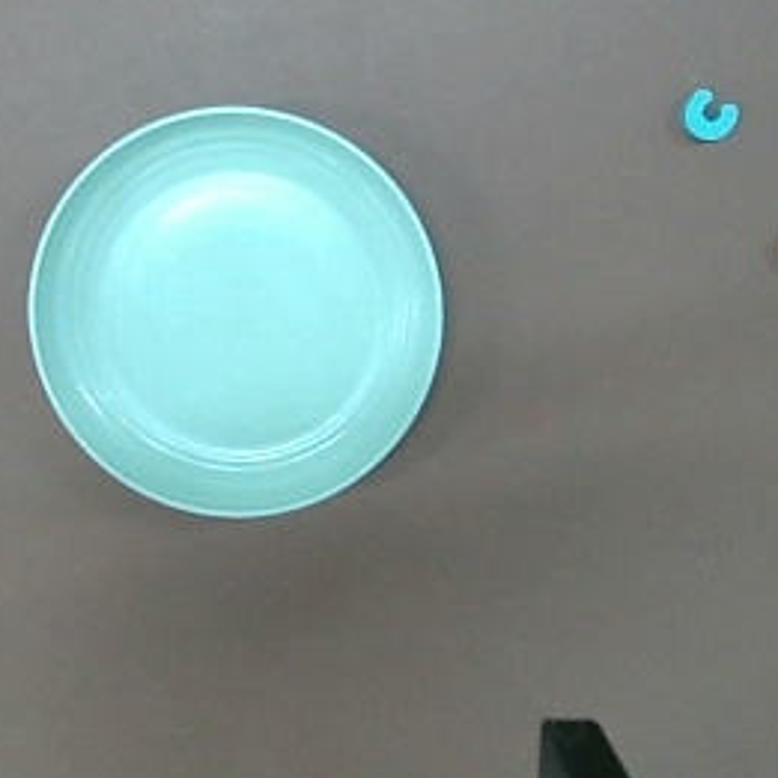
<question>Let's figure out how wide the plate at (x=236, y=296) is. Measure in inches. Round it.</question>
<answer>Approximately 8 in.</answer>
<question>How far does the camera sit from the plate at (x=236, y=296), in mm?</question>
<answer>568 mm, roughly.</answer>
